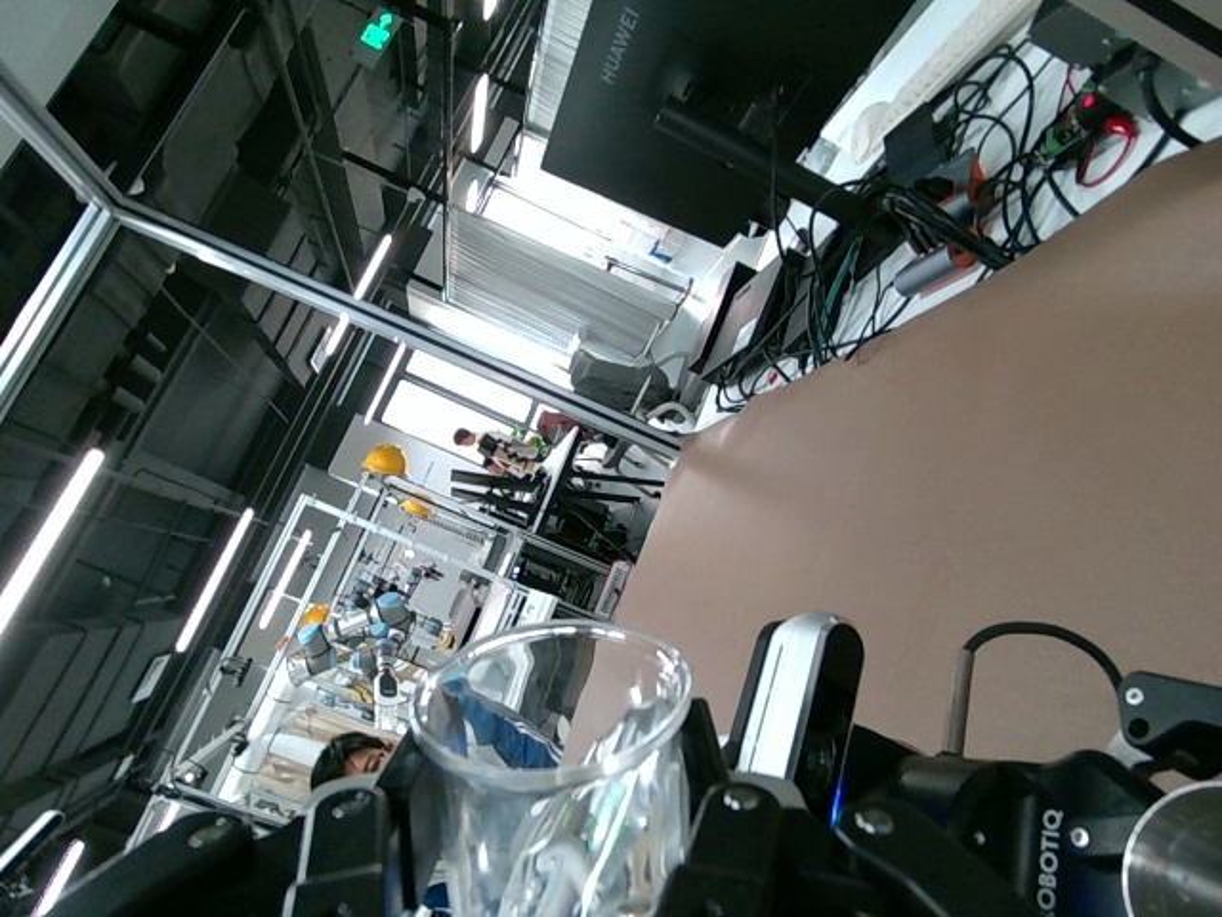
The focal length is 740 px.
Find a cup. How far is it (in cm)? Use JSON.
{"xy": [548, 725], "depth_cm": 16.5}
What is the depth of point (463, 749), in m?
0.149
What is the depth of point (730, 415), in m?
1.247
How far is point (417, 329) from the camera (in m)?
1.417
